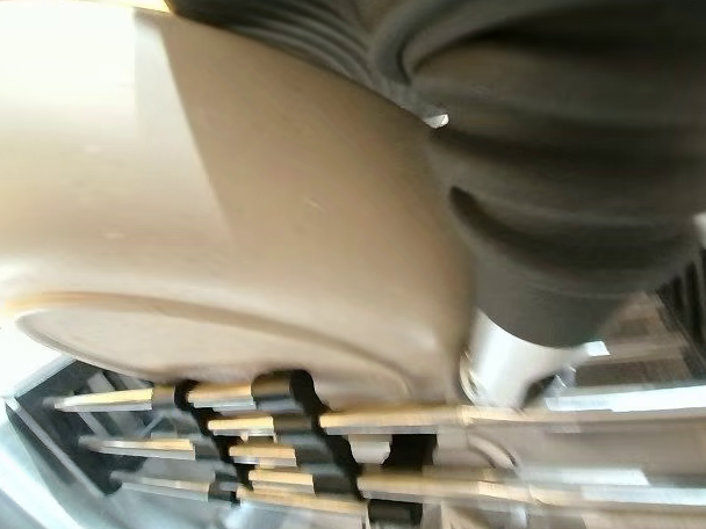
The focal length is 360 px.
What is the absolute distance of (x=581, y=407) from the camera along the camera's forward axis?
0.079 m

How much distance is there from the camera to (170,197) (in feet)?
0.234

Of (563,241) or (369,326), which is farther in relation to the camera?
(369,326)

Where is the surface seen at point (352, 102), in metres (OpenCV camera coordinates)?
(0.000, -0.029, 0.068)

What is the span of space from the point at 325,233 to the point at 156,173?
33 millimetres

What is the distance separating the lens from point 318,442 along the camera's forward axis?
112 mm

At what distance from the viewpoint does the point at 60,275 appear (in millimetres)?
80

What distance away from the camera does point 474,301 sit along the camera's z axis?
71 mm

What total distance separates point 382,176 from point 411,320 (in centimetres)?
3.1

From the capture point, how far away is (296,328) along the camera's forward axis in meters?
0.083

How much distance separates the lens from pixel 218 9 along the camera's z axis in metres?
0.063

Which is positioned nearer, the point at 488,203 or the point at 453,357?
the point at 488,203

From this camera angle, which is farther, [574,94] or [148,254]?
[148,254]

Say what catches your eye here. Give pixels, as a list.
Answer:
- black dish rack (301,455)
- cream plate (208,211)

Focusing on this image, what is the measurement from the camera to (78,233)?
74 mm

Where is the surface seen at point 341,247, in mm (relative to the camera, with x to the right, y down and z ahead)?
(-2, -3, 73)

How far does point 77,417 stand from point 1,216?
12.9cm

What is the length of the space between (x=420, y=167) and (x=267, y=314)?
4.5 cm
